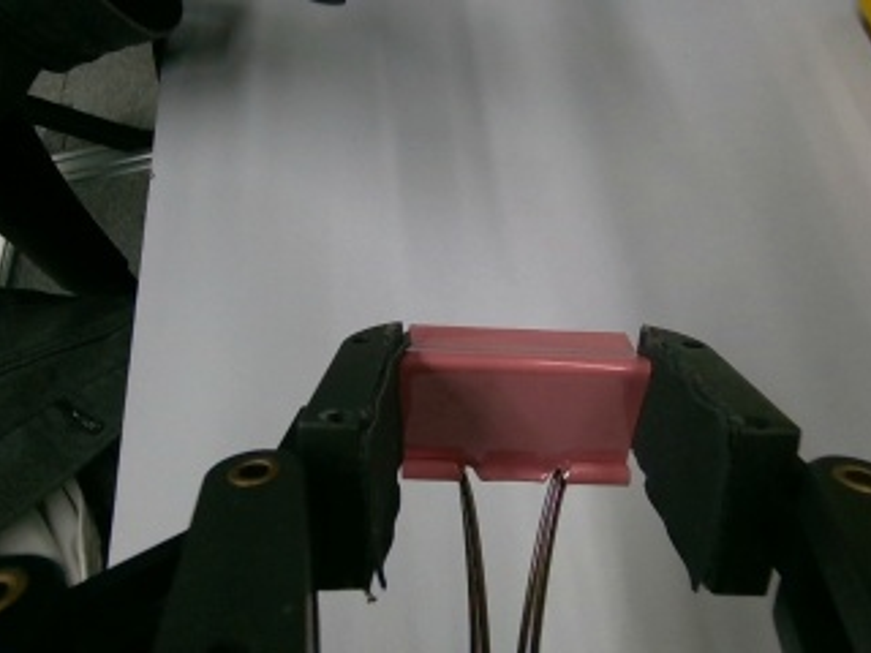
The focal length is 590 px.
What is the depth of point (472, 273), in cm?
23.0
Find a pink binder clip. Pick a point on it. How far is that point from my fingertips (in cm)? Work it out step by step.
Where the fingertips would meet: at (509, 360), depth ≈ 11.2 cm
Pink binder clip: at (521, 401), depth ≈ 8.6 cm
Ahead = object depth - fingertip depth = 8.6 - 11.2 = -2.6 cm
Right of the fingertips ≈ 0.0 cm
Down from the fingertips ≈ 0.4 cm
Total distance = √(ahead² + right² + down²) = √((-2.6)² + 0.0² + 0.4²) = 2.6 cm
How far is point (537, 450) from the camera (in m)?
0.088
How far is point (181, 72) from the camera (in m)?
0.303
